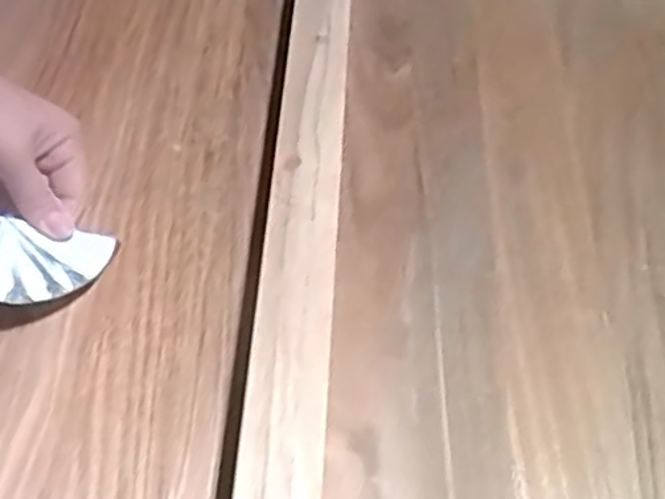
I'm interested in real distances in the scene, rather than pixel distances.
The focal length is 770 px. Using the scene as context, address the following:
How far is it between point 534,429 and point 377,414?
8.6 cm

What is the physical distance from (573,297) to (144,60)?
1.131 ft

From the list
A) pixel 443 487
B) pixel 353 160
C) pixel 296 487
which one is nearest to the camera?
pixel 296 487

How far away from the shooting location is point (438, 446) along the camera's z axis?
1.366ft

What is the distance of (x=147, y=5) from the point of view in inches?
23.45

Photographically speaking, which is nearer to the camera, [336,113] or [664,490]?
[664,490]

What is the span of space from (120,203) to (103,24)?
0.181 meters

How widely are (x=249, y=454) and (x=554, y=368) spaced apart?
0.601 feet

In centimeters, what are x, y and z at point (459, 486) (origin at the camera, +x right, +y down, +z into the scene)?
(6.6, 12.3, 40.6)

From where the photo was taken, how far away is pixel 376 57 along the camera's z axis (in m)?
0.572

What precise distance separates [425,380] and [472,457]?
0.048 meters

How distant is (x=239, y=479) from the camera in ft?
1.226

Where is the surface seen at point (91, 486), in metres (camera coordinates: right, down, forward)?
(-0.120, 0.118, 0.387)

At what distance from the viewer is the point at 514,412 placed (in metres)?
0.428

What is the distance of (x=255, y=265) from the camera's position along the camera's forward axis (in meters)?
0.467

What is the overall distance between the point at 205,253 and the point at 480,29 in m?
0.308

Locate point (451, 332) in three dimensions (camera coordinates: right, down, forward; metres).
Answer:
(0.070, 0.049, 0.456)

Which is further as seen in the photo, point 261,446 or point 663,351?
point 663,351

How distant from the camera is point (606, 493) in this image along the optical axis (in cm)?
40.7

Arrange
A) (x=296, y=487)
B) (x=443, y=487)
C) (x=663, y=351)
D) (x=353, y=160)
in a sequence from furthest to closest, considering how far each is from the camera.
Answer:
(x=353, y=160)
(x=663, y=351)
(x=443, y=487)
(x=296, y=487)

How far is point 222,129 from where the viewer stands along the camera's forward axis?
0.529 m

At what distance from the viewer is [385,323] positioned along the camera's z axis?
45.6 cm

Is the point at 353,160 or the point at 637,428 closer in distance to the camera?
the point at 637,428
